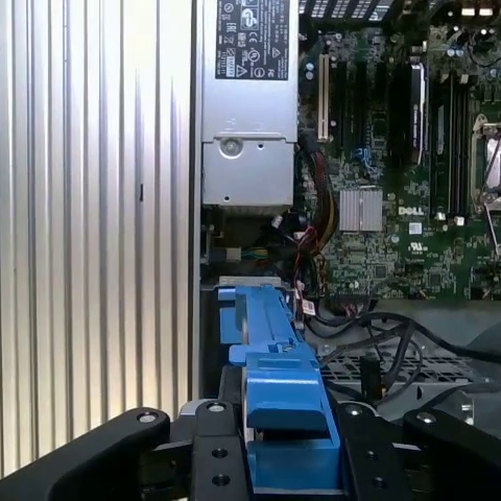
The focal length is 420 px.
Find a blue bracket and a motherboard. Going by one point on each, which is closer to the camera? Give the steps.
Blue bracket: at (286, 404), depth ≈ 10.1 cm
Motherboard: at (437, 127), depth ≈ 43.0 cm
Compare the depths: 10.1 < 43.0
Answer: blue bracket
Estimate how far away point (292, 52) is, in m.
0.29
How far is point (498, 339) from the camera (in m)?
0.36
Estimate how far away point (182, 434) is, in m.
0.11
